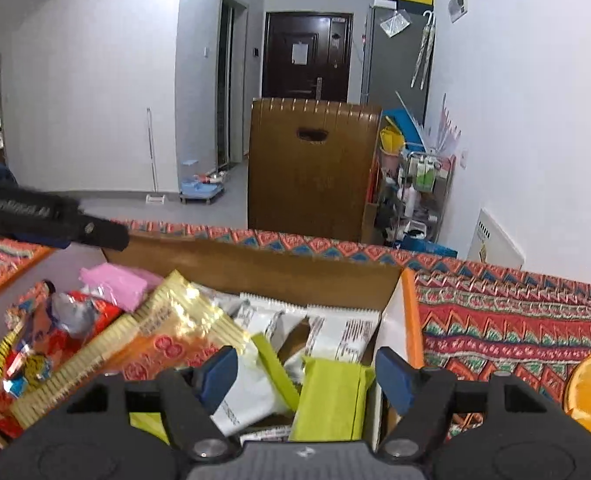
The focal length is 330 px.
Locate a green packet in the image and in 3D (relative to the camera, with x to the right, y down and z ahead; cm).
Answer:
[333,398], at (2.1, 9.0, 17.0)

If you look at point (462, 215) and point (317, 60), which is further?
point (317, 60)

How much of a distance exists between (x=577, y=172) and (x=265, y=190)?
893 millimetres

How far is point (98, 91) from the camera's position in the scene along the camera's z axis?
2.34 meters

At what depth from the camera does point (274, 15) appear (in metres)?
3.73

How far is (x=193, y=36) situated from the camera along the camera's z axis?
234.9 cm

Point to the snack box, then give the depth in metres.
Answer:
(407, 306), 0.204 metres

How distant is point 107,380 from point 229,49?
387.8 cm

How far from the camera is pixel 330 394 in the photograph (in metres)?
0.17

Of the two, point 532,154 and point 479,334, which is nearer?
point 479,334

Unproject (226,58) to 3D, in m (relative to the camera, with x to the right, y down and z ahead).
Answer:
(-0.777, -2.036, 3.171)

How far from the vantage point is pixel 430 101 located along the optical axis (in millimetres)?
2289

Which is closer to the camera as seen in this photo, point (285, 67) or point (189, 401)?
point (189, 401)

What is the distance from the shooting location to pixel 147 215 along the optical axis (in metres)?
2.40

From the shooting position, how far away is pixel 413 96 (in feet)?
7.94

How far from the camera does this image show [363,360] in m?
0.23

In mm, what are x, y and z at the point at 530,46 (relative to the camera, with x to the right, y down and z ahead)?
(760, -679, 724)

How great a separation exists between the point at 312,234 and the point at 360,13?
13.234ft

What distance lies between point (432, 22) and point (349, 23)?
1.97 m
